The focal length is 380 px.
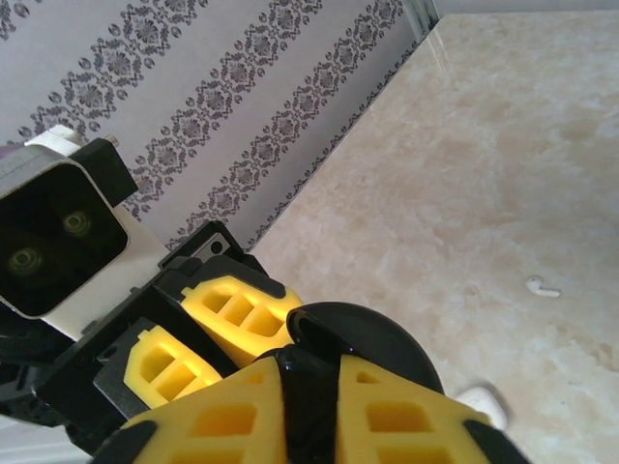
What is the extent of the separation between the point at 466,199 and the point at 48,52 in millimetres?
569

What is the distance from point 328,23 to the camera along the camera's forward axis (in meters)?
0.674

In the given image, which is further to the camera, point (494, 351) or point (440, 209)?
point (440, 209)

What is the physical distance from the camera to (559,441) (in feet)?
1.086

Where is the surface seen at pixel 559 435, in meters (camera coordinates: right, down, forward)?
(0.221, 0.176, 0.333)

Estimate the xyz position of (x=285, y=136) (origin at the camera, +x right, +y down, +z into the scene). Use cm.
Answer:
(-4.5, -18.8, 72.1)

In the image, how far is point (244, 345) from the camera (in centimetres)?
11.8

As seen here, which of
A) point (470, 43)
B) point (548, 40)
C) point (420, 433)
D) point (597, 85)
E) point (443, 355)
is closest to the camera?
point (420, 433)

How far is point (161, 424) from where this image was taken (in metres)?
0.063

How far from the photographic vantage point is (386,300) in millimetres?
495

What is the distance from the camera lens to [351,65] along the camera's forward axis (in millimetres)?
737

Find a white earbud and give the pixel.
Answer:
(539, 289)

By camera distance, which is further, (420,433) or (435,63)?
(435,63)

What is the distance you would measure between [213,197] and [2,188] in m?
0.591

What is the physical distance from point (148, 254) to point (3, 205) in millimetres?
63

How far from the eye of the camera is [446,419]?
6.4 centimetres

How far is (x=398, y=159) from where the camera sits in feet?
1.992

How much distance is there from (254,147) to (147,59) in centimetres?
22.2
